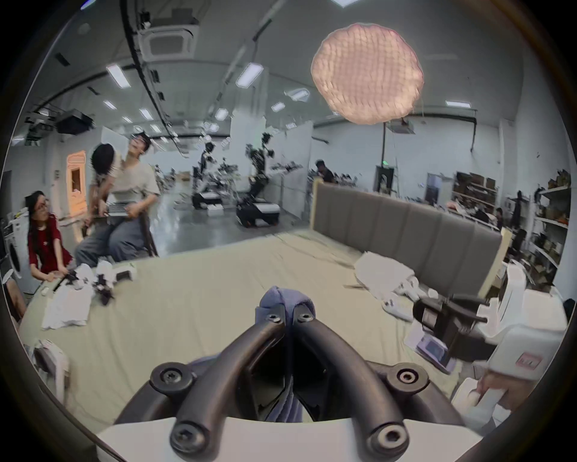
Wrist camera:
Looking at this photo, is the point at (393,353) or the point at (151,171) farther from where the picture was taken? Answer in a sentence.
Between the point at (151,171) and the point at (393,353), the one that lies farther from the camera is the point at (151,171).
Looking at this photo, is the point at (363,118) or the point at (226,111) farther from where the picture was taken? Answer in a sentence.
Between the point at (226,111) and the point at (363,118), the one that lies farther from the camera is the point at (226,111).
Looking at this photo, is the point at (357,99) or the point at (411,179) farther from where the picture was taken? Answer in a sentence.
Between the point at (411,179) and the point at (357,99), the one that lies farther from the camera is the point at (411,179).
So how far away from us is the point at (416,142) in this picture? Answer in a sentence.
The camera depth at the point at (416,142) is 477.9 cm.
